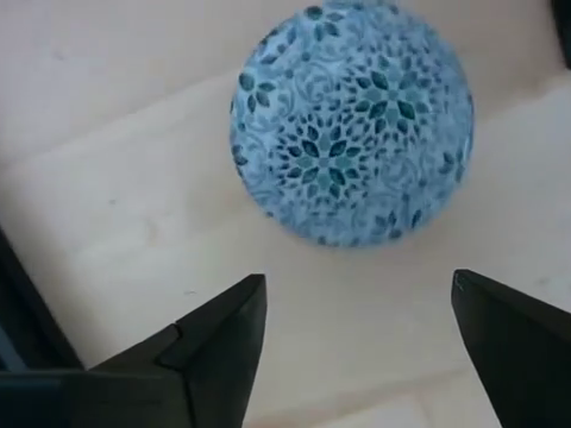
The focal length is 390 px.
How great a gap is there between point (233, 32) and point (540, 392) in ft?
0.421

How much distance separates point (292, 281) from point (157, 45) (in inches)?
3.68

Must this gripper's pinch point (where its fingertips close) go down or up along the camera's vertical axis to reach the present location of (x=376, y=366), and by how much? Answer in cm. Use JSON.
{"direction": "down", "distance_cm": 4.1}

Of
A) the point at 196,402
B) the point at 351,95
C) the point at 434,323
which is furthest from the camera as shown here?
the point at 434,323

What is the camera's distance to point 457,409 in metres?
0.152

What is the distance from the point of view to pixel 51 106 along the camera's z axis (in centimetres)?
13.9

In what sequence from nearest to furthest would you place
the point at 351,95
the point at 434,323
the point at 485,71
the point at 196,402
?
the point at 196,402
the point at 351,95
the point at 485,71
the point at 434,323

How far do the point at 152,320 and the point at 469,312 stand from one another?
0.117m

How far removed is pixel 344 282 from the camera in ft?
0.472

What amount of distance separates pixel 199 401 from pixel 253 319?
0.096ft

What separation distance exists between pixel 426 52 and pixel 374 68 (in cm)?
1.3

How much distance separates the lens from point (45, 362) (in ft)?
0.481

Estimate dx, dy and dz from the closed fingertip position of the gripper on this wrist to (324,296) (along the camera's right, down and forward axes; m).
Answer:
(-0.005, 0.011, 0.038)

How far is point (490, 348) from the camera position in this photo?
0.268 feet

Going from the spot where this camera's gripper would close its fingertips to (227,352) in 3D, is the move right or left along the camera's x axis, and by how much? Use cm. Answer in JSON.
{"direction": "left", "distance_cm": 3.1}

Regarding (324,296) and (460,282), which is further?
(324,296)

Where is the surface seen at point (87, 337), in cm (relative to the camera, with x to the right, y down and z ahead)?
(-7.7, 4.8, 15.7)

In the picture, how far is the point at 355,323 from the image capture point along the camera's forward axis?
5.81 inches

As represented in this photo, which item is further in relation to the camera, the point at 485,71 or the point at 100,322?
the point at 100,322

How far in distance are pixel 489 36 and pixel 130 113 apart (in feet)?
0.404

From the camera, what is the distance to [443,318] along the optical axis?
14.4 cm

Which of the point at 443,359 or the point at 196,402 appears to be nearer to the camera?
the point at 196,402

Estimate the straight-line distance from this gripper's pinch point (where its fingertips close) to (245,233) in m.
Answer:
0.051

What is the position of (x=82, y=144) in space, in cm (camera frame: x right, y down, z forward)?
(-7.0, -2.4, 14.1)

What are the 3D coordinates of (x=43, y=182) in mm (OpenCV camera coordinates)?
(-86, -11, 145)

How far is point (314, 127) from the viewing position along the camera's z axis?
9.5cm

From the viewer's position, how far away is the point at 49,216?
0.148 m
